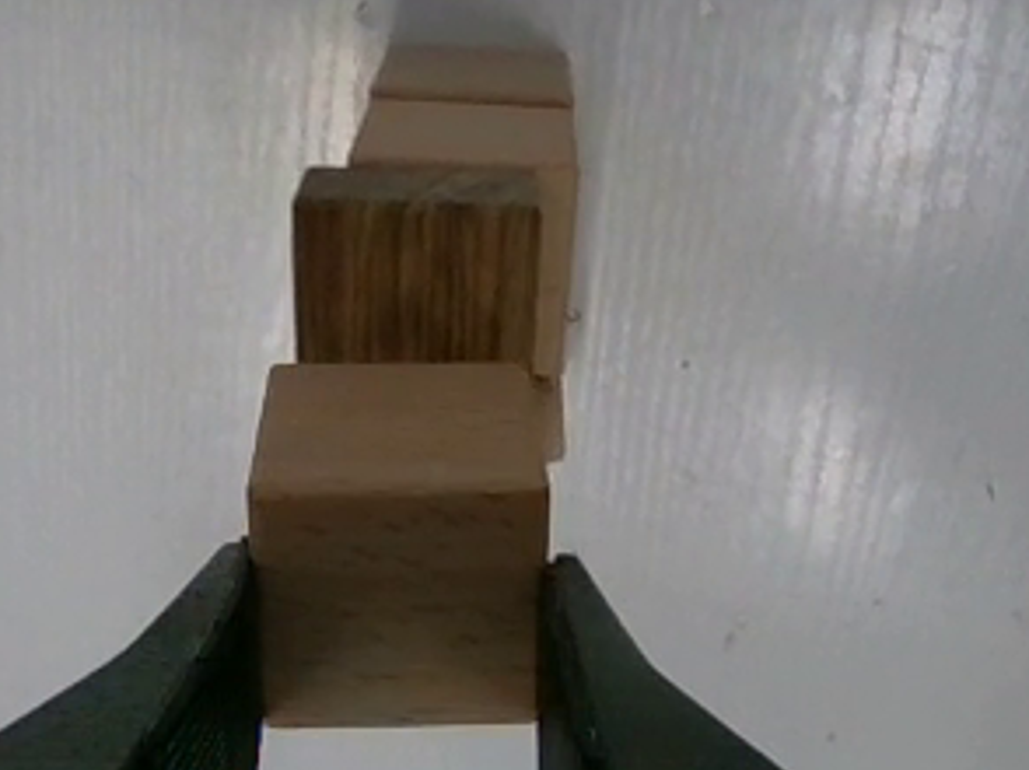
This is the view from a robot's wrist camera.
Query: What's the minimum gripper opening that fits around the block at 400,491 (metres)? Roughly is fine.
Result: About 0.03 m
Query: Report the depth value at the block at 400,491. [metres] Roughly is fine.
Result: About 0.13 m
